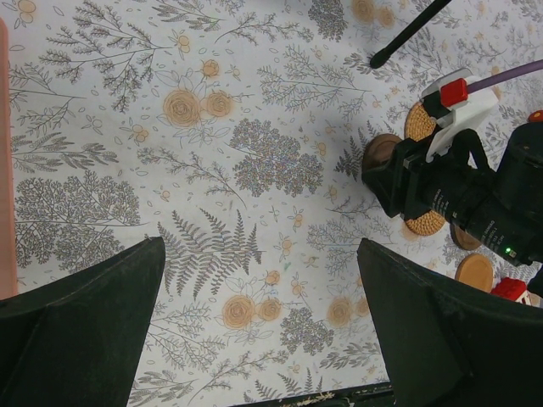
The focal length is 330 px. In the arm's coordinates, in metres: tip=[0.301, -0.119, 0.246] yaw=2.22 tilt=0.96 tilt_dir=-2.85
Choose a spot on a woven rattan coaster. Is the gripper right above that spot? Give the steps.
Woven rattan coaster: at (419, 125)
Where the gripper would land: (170, 223)
Gap right in the image ~ 0.356 m
Gap up in the image ~ 0.139 m
Image right, in the arm's axes = (cos(yaw), sin(yaw)) = (cos(2.22), sin(2.22)) = (-0.605, 0.797)
Image up, in the arm's axes = (-sin(yaw), cos(yaw)) = (-0.797, -0.605)
Move = gap right * image right + gap up * image up = 0.356 * (-0.605, 0.797) + 0.139 * (-0.797, -0.605) = (-0.326, 0.200) m
Goal = tip + move = (0.301, -0.119) + (-0.326, 0.200) = (-0.025, 0.081) m
Length of the move = sqrt((-0.326)**2 + 0.200**2) = 0.382 m
Lined up (within 0.02 m)? 0.382 >= 0.02, so no
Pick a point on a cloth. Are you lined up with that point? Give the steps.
Cloth: at (206, 125)
Where the gripper would land: (170, 223)
Gap right in the image ~ 0.037 m
Gap up in the image ~ 0.107 m
Image right, in the arm's axes = (cos(yaw), sin(yaw)) = (cos(2.22), sin(2.22)) = (-0.605, 0.797)
Image up, in the arm's axes = (-sin(yaw), cos(yaw)) = (-0.797, -0.605)
Move = gap right * image right + gap up * image up = 0.037 * (-0.605, 0.797) + 0.107 * (-0.797, -0.605) = (-0.108, -0.035) m
Goal = tip + move = (0.301, -0.119) + (-0.108, -0.035) = (0.193, -0.154) m
Length of the move = sqrt((-0.108)**2 + (-0.035)**2) = 0.114 m
Lined up (within 0.02 m)? 0.114 >= 0.02, so no
